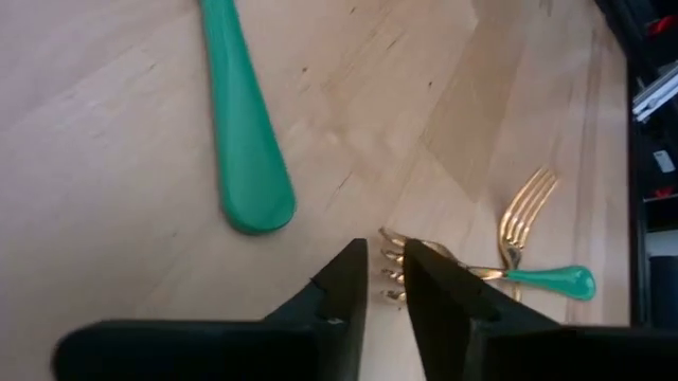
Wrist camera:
Query: Given point column 463, row 271 and point column 315, row 175, return the one closer to the camera. Answer in a sentence.
Result: That would be point column 463, row 271.
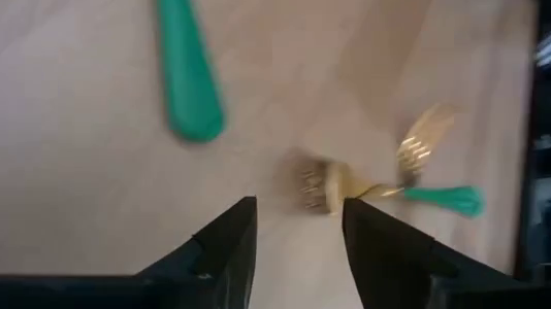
Query: Given point column 390, row 94 and point column 323, row 173, return the one closer to the camera. Answer in a sentence.
Result: That would be point column 323, row 173.
